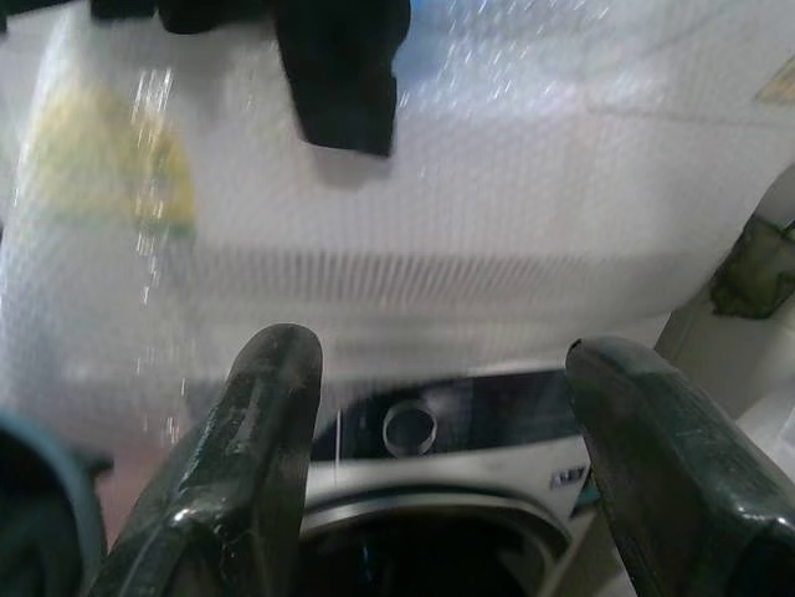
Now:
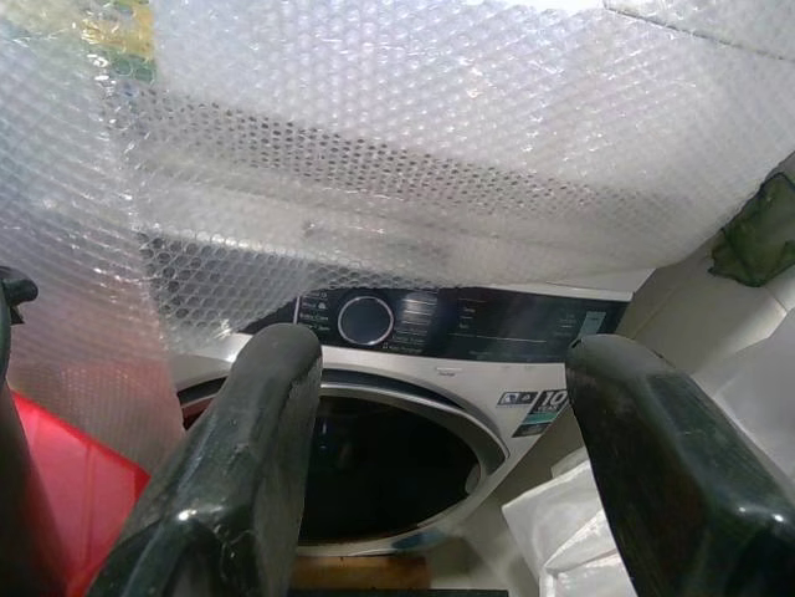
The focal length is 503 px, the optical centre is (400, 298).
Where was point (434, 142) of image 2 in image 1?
[457, 244]
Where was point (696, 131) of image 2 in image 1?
[681, 192]
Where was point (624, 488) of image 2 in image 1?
on the gripper
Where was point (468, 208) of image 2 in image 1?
[493, 297]
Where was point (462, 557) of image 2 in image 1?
out of view
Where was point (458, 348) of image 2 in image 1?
[501, 438]
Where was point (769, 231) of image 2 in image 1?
[759, 266]
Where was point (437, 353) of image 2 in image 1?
[482, 447]
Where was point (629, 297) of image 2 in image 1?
hidden
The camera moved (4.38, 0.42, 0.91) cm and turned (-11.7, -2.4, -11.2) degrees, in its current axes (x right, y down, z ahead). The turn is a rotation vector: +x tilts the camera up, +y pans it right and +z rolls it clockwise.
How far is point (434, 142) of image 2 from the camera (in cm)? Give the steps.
Same point in image 1: (457, 244)
Lens distortion: small
Without the rotation = (457, 244) rotated by (11.7, 2.4, 11.2) degrees = (501, 151)
Shift in x = 501 - 434 = 67 px
Pixels from centre = 501 - 400 = 101 px
Depth = (focal length * move right - pixels from centre * move ahead) / shift = (503 * 4.38 - 101 * 0.91) / 67 = (2203.14 - 91.91) / 67 = 2111.23 / 67 = 31.5 cm
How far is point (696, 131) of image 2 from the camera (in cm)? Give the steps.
Same point in image 1: (681, 192)
Lens distortion: small
Without the rotation = (681, 192) rotated by (11.7, 2.4, 11.2) degrees = (753, 140)
Shift in x = 753 - 696 = 57 px
Pixels from centre = 753 - 400 = 353 px
Depth = (focal length * move right - pixels from centre * move ahead) / shift = (503 * 4.38 - 353 * 0.91) / 57 = (2203.14 - 321.23) / 57 = 1881.91 / 57 = 33.0 cm
